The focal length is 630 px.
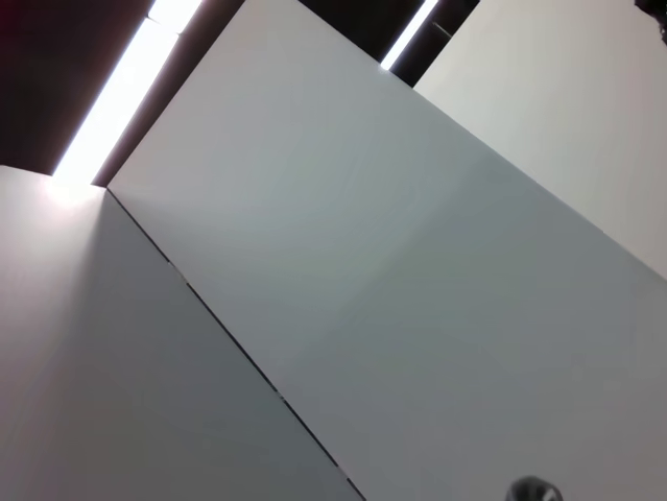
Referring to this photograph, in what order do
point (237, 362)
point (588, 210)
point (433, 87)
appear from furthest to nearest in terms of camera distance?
1. point (433, 87)
2. point (588, 210)
3. point (237, 362)

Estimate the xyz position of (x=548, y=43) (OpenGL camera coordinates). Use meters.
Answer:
(0.958, 0.926, -2.879)

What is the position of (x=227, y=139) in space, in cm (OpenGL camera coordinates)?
(-15.4, 16.1, -91.9)

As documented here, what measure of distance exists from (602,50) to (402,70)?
208.4cm

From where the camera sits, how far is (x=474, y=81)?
3.051 metres

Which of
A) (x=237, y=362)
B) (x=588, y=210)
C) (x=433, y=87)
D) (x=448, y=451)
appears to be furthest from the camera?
(x=433, y=87)

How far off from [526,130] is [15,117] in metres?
2.360

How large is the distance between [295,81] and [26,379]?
0.520 meters

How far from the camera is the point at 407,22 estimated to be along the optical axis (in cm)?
449.6

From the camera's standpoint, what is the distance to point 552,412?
671 mm

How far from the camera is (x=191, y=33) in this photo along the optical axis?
332.3cm

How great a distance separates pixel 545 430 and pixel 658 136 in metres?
2.274

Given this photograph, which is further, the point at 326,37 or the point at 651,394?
the point at 326,37

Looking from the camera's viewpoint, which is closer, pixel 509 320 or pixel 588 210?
pixel 509 320

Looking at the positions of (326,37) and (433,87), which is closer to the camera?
(326,37)

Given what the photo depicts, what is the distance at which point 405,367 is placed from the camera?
74.9 centimetres

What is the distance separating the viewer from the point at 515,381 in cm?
69.2

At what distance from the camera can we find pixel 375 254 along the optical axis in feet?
2.585

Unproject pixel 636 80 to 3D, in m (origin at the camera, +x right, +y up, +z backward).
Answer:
(1.239, 0.696, -2.649)

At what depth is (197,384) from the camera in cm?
71.8

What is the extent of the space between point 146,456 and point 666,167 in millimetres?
2510

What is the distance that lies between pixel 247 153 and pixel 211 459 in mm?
437

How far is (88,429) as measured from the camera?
554mm
